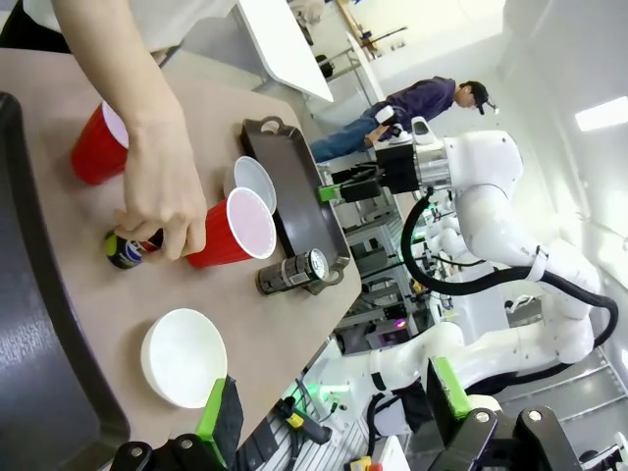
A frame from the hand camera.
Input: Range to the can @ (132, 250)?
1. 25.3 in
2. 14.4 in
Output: 2
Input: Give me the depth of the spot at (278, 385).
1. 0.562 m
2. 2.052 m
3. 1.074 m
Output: 1
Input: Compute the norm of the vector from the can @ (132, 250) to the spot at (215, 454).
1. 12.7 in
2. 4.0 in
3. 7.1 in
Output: 1
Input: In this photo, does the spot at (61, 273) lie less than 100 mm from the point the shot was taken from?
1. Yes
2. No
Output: 2
